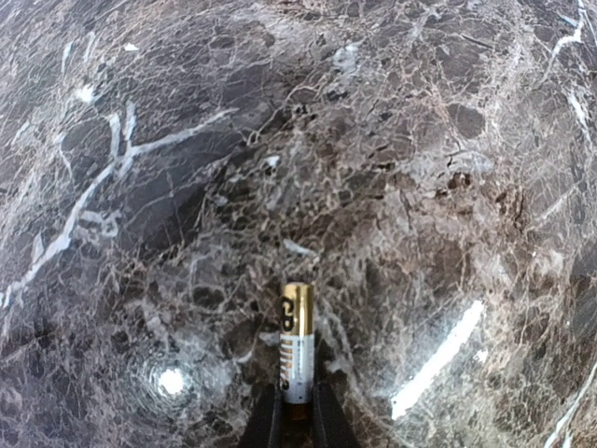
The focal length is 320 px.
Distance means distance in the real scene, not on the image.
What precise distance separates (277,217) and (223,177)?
24 mm

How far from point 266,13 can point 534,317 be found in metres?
0.171

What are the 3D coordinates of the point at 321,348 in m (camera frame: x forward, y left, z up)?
(0.098, -0.010, -0.040)

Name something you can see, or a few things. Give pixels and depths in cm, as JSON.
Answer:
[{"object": "battery", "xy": [298, 350], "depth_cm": 9.1}]

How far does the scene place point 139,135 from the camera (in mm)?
115

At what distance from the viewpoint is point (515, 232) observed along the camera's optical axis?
0.101 meters

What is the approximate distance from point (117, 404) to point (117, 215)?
7.4 centimetres

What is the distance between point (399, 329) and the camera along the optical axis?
0.098 meters

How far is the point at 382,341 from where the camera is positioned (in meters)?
0.098

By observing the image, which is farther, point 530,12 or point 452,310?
point 530,12

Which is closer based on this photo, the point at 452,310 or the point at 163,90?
the point at 452,310

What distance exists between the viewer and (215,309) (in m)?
0.102

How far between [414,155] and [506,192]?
0.041 m

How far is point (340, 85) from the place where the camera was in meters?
0.115

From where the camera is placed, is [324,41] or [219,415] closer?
[219,415]

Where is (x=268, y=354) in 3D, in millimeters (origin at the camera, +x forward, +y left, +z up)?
(99, 7, -42)

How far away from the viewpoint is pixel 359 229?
0.105 meters

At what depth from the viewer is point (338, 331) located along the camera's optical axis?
99 millimetres
